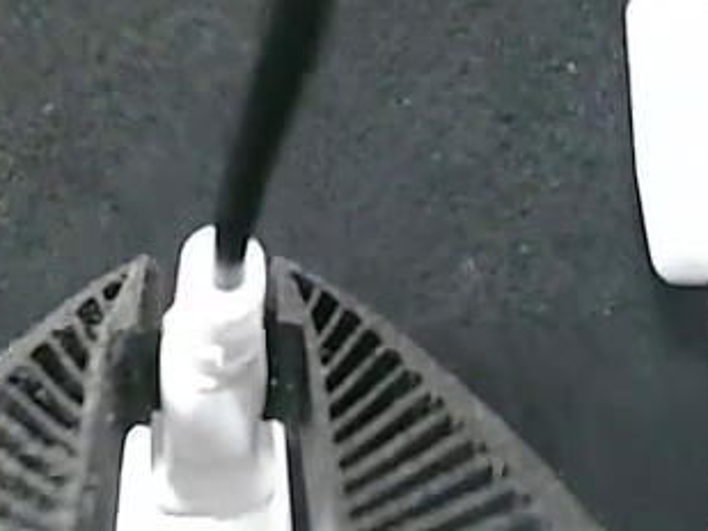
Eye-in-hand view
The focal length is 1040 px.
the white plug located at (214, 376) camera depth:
12.2 centimeters
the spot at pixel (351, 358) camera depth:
11.7 centimeters
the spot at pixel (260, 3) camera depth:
17.0 centimeters
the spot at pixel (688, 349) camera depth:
15.7 centimeters
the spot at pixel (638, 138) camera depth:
16.0 centimeters
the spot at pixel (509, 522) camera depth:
9.2 centimeters
